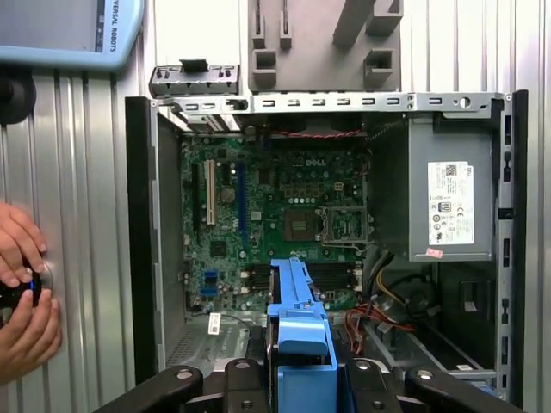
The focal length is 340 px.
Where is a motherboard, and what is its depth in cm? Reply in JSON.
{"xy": [264, 200], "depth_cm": 46.2}
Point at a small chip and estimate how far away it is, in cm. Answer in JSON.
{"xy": [219, 249], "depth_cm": 46.3}
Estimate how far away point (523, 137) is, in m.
0.300
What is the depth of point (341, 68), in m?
0.464
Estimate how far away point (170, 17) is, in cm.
47.0
